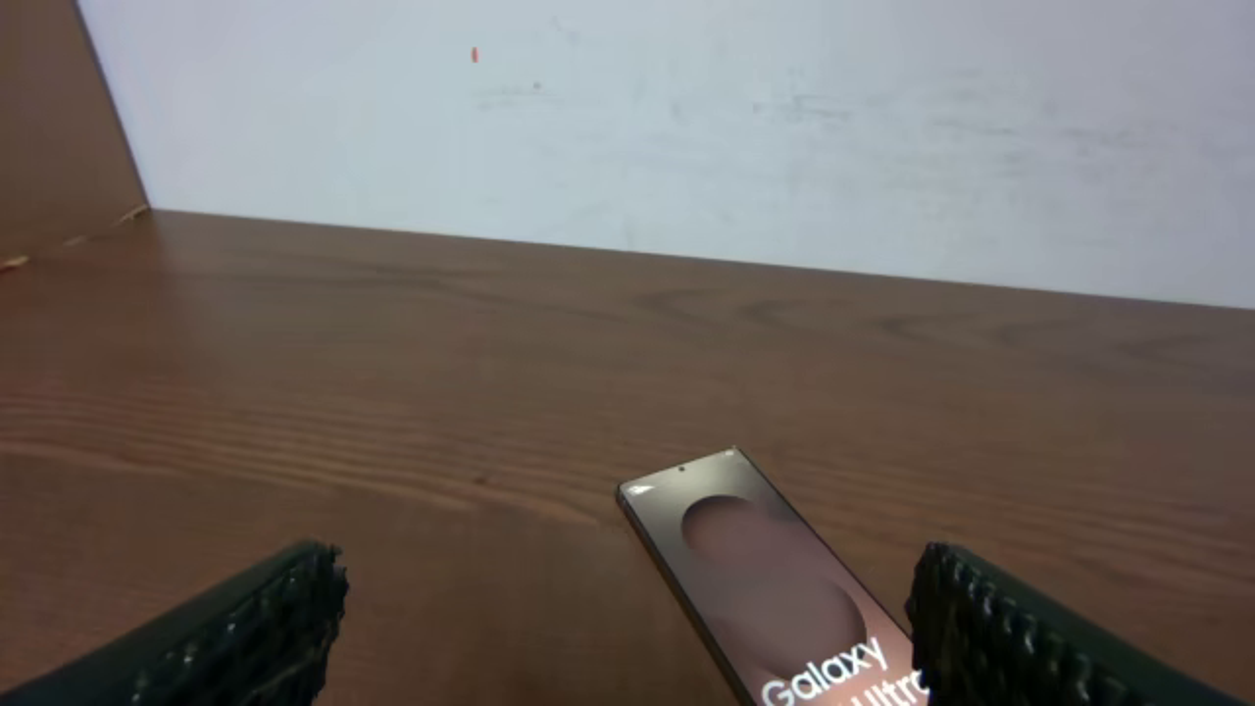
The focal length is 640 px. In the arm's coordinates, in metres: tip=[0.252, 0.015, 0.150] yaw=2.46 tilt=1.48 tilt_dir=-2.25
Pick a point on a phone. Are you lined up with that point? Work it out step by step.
Phone: pixel (808, 646)
Where the gripper would land, going straight down: below the picture
Offset right in the picture ≈ 0.081 m
Offset up in the picture ≈ 0.097 m
Picture right, in the arm's axes = (cos(yaw), sin(yaw)) = (cos(2.46), sin(2.46)) = (-0.777, 0.630)
Picture up, in the arm's axes = (-sin(yaw), cos(yaw)) = (-0.630, -0.777)
Move = offset right × picture right + offset up × picture up = 0.081 × (-0.777, 0.630) + 0.097 × (-0.630, -0.777) = (-0.124, -0.024) m
Target = tip + move = (0.252, 0.015) + (-0.124, -0.024) = (0.128, -0.009) m
Distance to move = √((-0.124)² + (-0.024)²) = 0.126 m
Lined up (within 0.02 m)? 0.126 ≥ 0.02, so no
